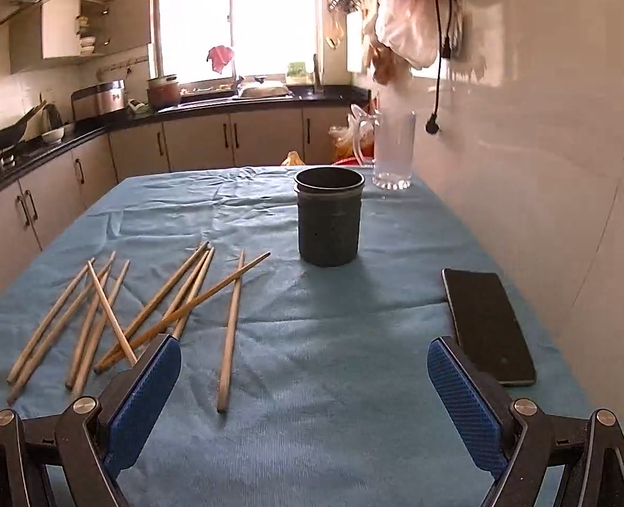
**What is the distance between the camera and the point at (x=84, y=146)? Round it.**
1.3 m

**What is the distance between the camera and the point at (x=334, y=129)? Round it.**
1.4 m

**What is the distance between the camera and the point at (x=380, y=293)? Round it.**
0.3 m

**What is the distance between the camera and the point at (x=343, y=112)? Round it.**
1.5 m

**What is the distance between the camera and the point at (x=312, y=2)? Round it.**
1.7 m

